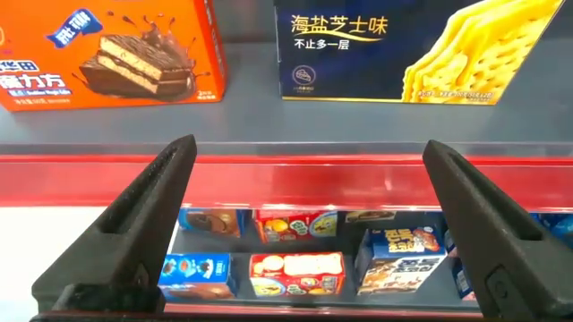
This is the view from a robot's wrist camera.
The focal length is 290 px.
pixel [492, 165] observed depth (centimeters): 19
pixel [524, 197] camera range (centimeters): 19
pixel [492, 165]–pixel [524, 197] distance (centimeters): 3
